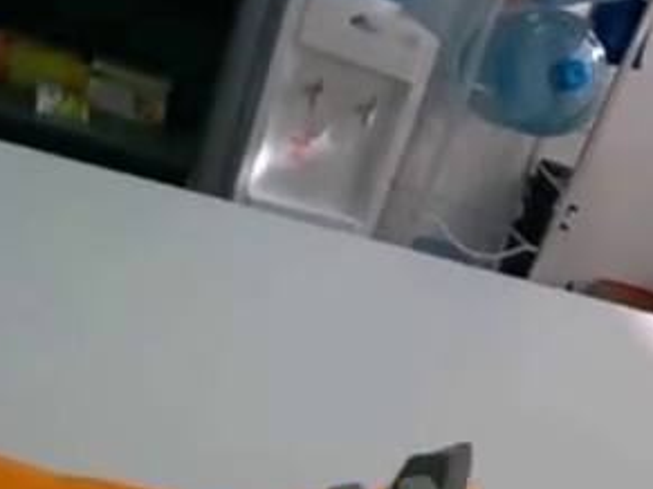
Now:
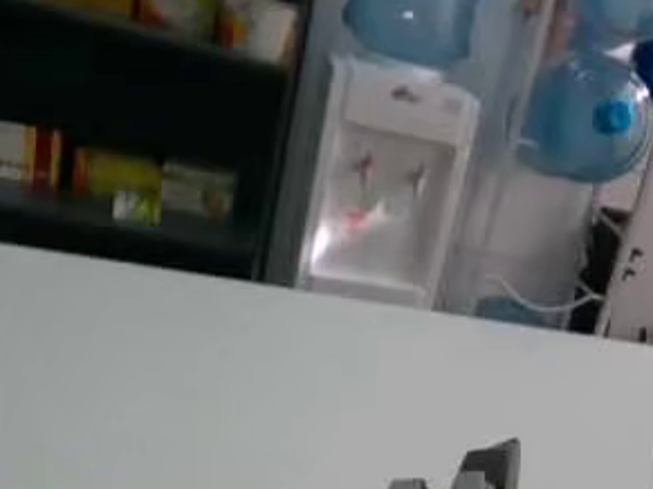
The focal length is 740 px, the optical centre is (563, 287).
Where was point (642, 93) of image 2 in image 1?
[598, 52]
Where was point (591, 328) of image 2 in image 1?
[520, 278]
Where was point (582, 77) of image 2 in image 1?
[541, 30]
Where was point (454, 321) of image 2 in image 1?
[435, 262]
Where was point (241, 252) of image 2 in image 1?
[173, 164]
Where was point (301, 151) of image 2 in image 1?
[247, 67]
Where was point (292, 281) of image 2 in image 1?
[227, 200]
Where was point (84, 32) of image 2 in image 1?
out of view
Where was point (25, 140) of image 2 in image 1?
out of view
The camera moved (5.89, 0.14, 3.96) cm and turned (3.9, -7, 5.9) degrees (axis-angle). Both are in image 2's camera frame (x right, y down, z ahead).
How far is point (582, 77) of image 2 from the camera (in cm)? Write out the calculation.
Same point in image 1: (541, 30)
Lens distortion: small
Corrected for the turn = (541, 30) rotated by (-3.9, 7, -5.9) degrees = (608, 84)
Parallax in x = 608 − 582 = 26 px
Pixels from centre = 608 − 563 = 45 px
Depth = (focal length × move right − pixels from centre × move ahead) ÷ parallax = (740 × 5.89 − 45 × 3.96) ÷ 26 = (4358.6 − 178.2) ÷ 26 = 4180.4 ÷ 26 = 160.8 cm
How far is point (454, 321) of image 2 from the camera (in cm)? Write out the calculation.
Same point in image 1: (435, 262)
Lens distortion: small
Corrected for the turn = (435, 262) rotated by (-3.9, 7, -5.9) degrees = (527, 321)
Parallax in x = 527 − 454 = 73 px
Pixels from centre = 527 − 563 = -36 px
Depth = (focal length × move right − pixels from centre × move ahead) ÷ parallax = (740 × 5.89 − (-36) × 3.96) ÷ 73 = (4358.6 − (-142.56)) ÷ 73 = 4501.16 ÷ 73 = 61.7 cm
